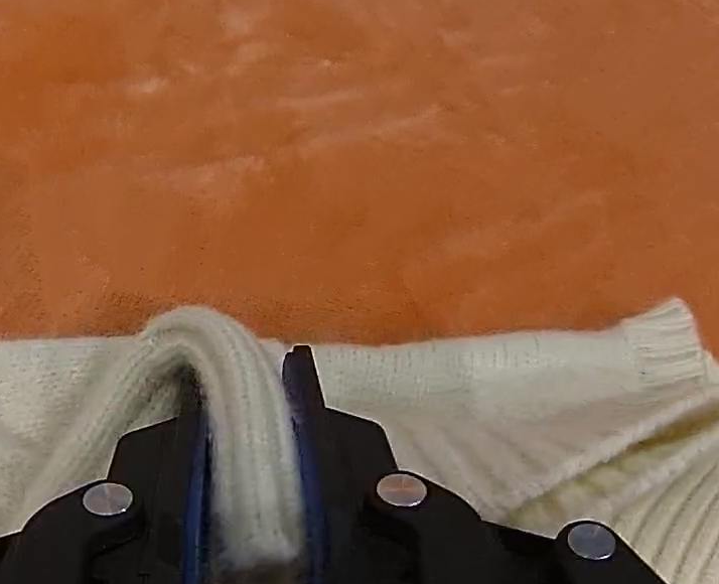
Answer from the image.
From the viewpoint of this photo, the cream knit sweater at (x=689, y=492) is 15.8cm away.
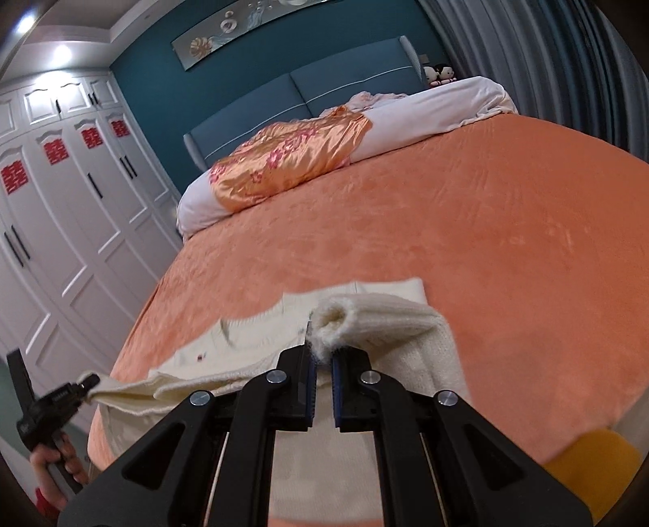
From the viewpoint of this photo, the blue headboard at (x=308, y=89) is 149.8cm away.
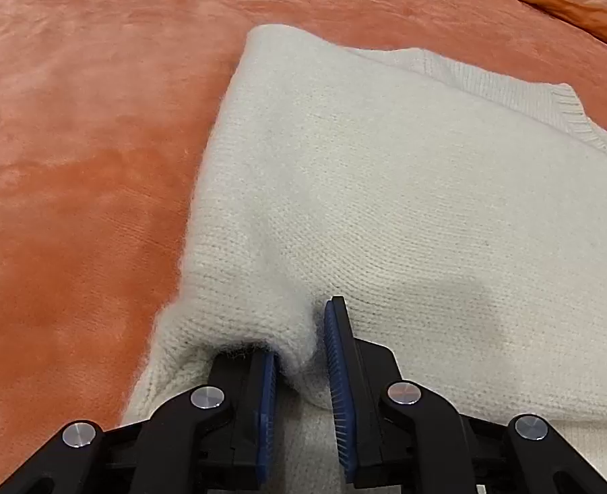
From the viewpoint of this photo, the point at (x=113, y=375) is 9.9cm away.
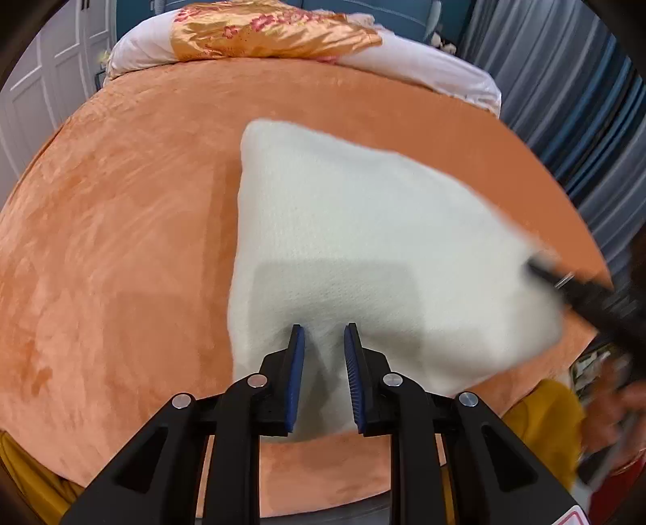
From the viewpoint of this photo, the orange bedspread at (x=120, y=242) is 19.2cm away.
